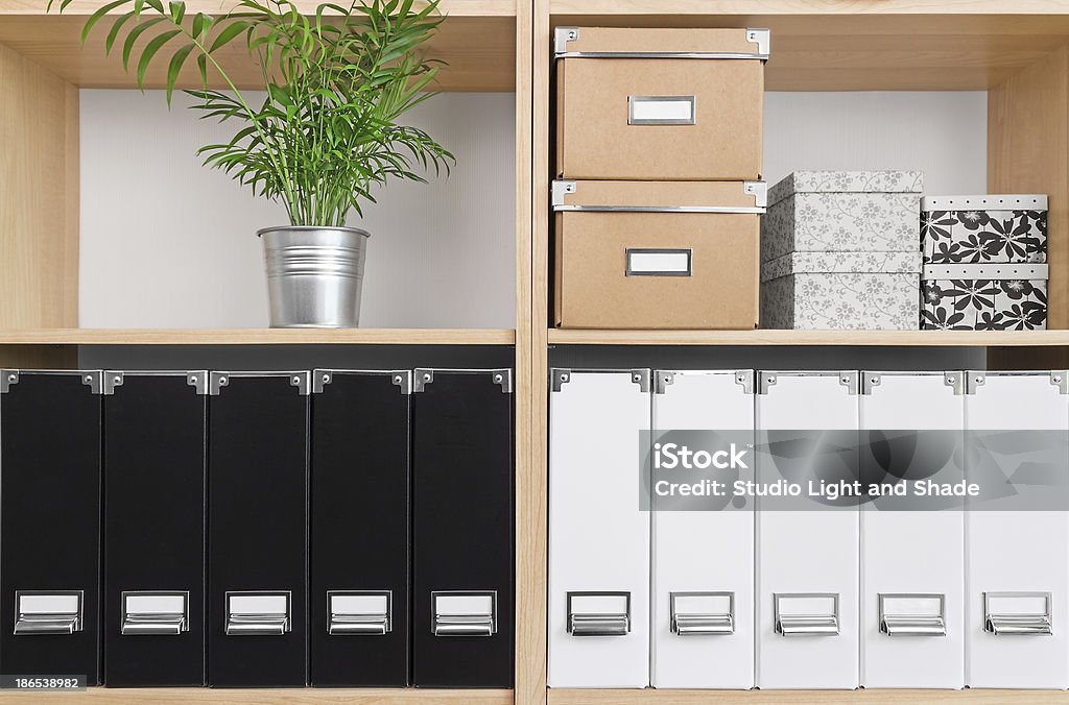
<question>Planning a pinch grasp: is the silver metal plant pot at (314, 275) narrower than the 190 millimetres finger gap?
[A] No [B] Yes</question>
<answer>B</answer>
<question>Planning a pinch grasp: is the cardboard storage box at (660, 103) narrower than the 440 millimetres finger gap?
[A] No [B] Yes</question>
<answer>B</answer>
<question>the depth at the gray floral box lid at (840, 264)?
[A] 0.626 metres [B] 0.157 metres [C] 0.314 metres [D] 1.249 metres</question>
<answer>D</answer>
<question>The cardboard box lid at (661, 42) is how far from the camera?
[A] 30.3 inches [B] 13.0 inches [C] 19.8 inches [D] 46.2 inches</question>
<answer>D</answer>
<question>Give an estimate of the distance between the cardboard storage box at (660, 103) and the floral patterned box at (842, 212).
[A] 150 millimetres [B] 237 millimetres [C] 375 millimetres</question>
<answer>B</answer>
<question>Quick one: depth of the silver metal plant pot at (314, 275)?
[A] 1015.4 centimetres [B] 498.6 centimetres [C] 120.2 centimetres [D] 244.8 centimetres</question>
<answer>C</answer>
